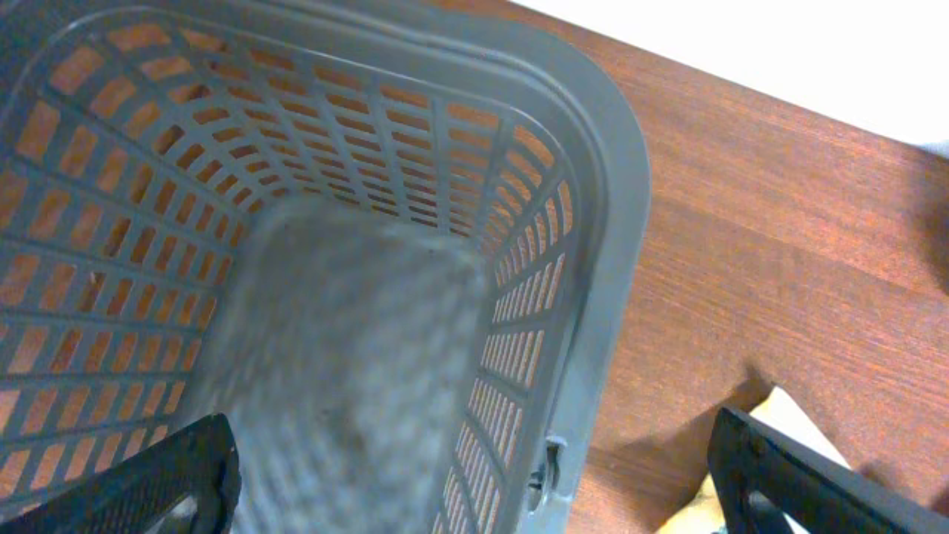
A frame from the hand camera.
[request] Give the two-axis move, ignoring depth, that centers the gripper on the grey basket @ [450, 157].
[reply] 1.5 centimeters left, 0.6 centimeters up
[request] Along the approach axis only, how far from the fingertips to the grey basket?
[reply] 21.1 centimeters
